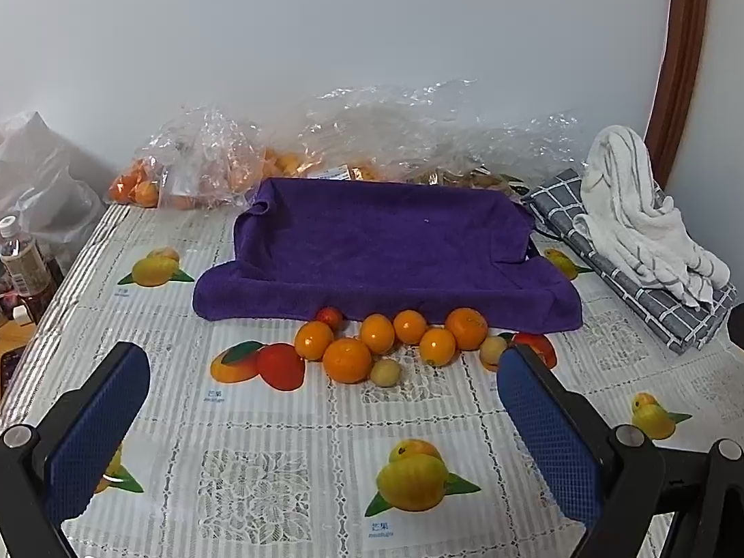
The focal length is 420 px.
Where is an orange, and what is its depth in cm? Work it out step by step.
Position in the image: (348, 361)
Endpoints: (324, 354), (370, 366)
Size in the image = sqrt((370 - 324)^2 + (366 - 354)^2) = 48 px
Actual size ≈ 3.9 cm
Distance = focal length * actual size / size in the image = 420 * 3.9 / 48 = 34.1 cm
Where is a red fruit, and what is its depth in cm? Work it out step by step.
Position in the image: (279, 364)
Endpoints: (256, 366), (304, 366)
Size in the image = 304 - 256 = 48 px
Actual size ≈ 4.1 cm
Distance = focal length * actual size / size in the image = 420 * 4.1 / 48 = 35.9 cm
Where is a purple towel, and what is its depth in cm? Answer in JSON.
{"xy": [355, 247], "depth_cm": 48.6}
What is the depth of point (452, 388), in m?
0.332
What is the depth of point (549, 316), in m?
0.377
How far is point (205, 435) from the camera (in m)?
0.288
